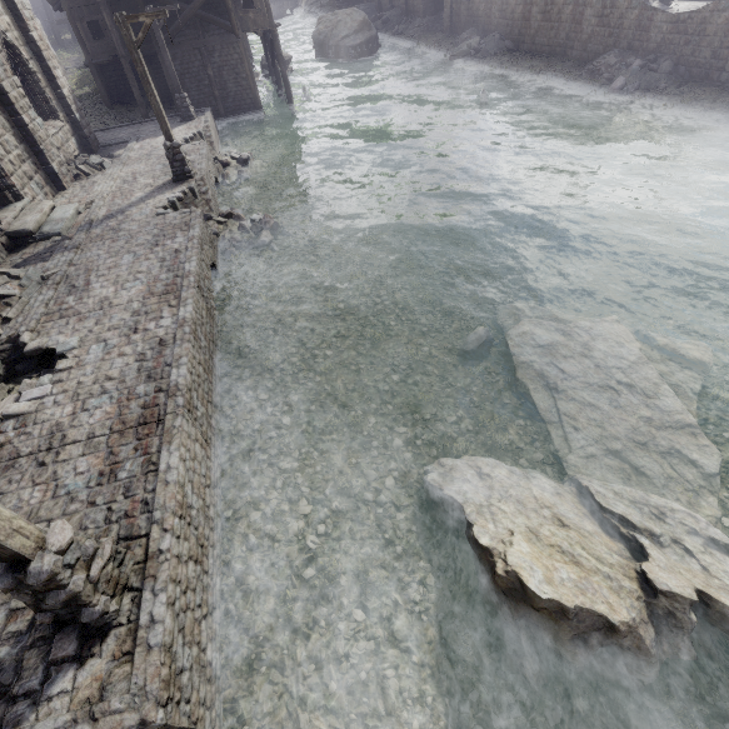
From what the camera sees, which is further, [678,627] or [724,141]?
[724,141]

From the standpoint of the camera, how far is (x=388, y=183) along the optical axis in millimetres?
17893

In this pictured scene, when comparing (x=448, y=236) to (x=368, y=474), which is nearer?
(x=368, y=474)

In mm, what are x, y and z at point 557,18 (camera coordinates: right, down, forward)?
(12383, -22375, 25791)

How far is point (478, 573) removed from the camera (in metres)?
6.07

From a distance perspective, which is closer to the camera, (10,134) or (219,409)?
(219,409)

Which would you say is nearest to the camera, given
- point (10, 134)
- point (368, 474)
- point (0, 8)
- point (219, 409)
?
point (368, 474)

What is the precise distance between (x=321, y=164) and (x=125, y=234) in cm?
1150

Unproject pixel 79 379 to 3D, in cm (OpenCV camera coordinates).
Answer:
(-549, 28, 756)

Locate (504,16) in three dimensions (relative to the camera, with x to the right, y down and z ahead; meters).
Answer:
(10.44, -26.06, 29.83)

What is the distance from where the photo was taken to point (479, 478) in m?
6.90

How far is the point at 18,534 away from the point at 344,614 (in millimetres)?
4287

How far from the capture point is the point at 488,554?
5461mm

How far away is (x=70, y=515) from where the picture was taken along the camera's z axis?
5.55 m

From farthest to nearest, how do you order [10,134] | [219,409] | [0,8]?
1. [0,8]
2. [10,134]
3. [219,409]

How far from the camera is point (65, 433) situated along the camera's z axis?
664cm

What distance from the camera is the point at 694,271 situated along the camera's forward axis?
11.4 meters

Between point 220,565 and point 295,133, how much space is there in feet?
83.0

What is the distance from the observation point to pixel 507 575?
199 inches

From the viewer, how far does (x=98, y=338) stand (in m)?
8.43

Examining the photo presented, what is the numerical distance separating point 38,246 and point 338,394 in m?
10.9

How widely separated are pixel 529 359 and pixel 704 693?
5.79 meters

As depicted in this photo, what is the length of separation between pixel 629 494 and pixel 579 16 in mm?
30601
